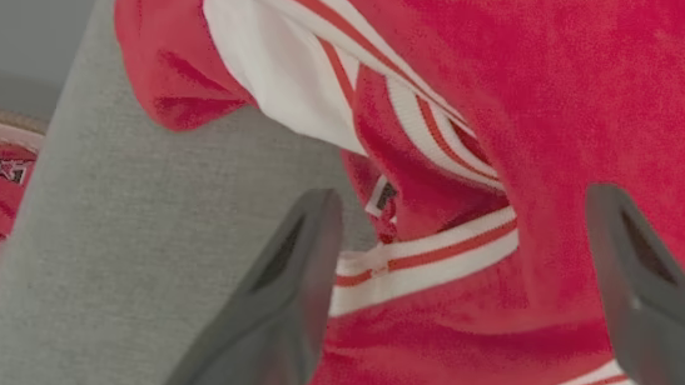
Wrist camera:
Is the spot at [569, 323] nearer to the camera than the spot at [351, 296], or the other way round? -> spot at [569, 323]
Is the spot at [98, 226] more than 4.9 in from where the picture was taken? -> yes
The spot at [537, 244] and the spot at [132, 200]: which is further from the camera? -> spot at [132, 200]
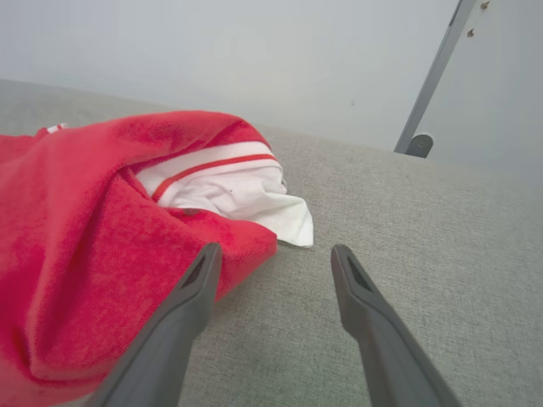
Is the dark slanted bar at pixel [432, 78] nearer to the camera than the spot at [522, 350], or the other way round? -> spot at [522, 350]
Is the spot at [404, 308] more than 20 in from where the picture was taken? -> no
The spot at [330, 220] and the spot at [246, 377]: which is further from the camera? -> spot at [330, 220]
